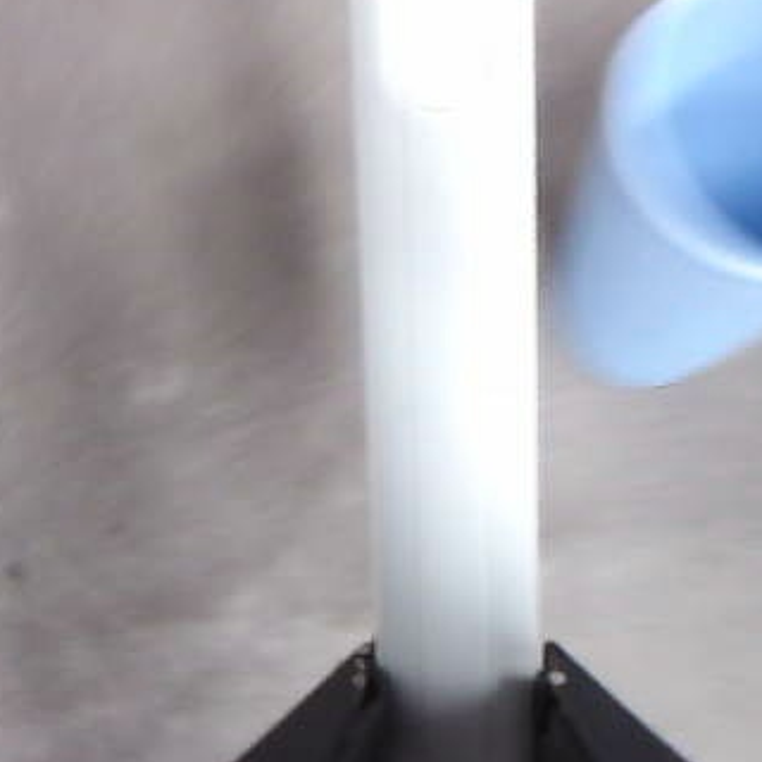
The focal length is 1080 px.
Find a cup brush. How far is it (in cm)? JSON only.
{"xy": [441, 317], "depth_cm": 11.0}
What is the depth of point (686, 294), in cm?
26.6
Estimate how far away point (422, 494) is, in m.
0.113
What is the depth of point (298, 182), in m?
0.345
